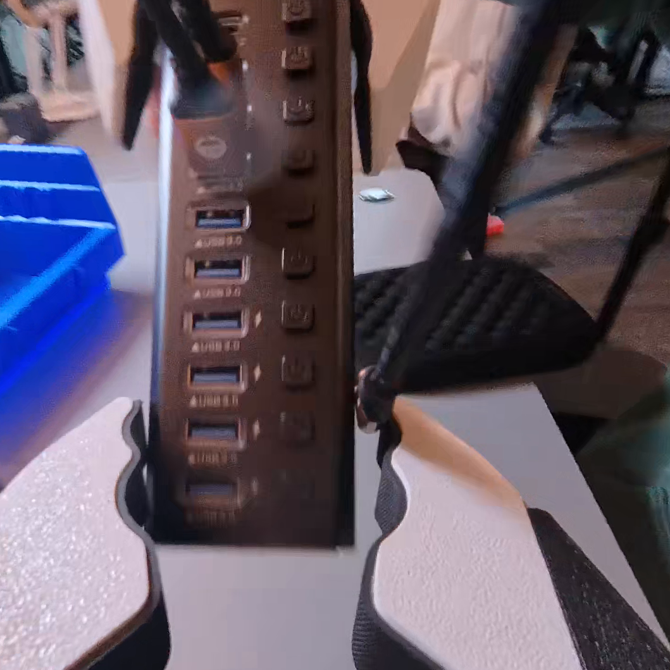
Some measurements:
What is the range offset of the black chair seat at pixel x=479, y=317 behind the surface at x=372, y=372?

Approximately 25.3 cm

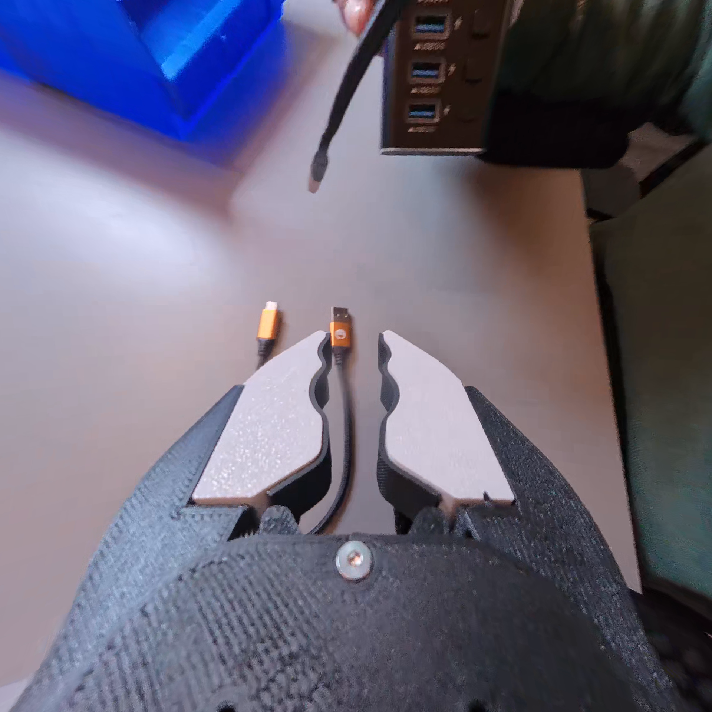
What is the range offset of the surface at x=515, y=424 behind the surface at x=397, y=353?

Approximately 9.9 cm

